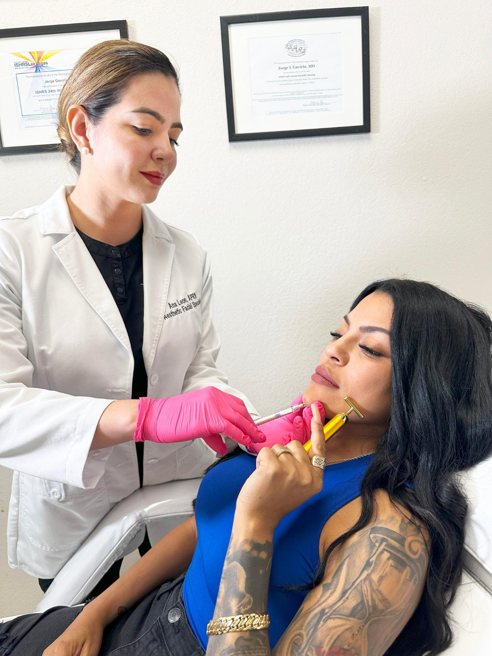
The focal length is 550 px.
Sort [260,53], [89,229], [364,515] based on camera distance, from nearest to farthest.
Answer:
[364,515] → [89,229] → [260,53]

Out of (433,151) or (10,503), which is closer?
(10,503)

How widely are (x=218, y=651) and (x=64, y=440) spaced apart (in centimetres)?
50

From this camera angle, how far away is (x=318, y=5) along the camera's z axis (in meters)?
1.68

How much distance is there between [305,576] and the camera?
0.96 m

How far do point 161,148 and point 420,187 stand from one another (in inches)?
37.0

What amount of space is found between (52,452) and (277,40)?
4.44 feet

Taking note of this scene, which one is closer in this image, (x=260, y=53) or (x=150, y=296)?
(x=150, y=296)

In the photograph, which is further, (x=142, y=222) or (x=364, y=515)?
(x=142, y=222)

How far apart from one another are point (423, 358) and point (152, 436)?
0.55 meters

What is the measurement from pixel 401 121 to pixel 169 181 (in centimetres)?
77

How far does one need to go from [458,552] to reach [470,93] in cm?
141

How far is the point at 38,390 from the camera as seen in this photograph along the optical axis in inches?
44.6

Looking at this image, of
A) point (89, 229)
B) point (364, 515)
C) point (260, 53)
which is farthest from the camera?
point (260, 53)

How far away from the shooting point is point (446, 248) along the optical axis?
184 cm

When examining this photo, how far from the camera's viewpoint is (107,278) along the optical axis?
1362 millimetres

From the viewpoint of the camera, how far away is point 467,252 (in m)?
1.84

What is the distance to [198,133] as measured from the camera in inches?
69.2

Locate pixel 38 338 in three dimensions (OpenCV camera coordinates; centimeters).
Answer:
(-48, 2, 126)

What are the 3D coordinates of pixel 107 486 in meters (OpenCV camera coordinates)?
(-0.36, 0.41, 1.42)

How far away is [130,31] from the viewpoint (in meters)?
1.70

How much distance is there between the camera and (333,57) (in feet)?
5.53

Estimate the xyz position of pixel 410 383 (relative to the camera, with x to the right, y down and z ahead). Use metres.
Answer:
(0.33, 0.11, 1.08)
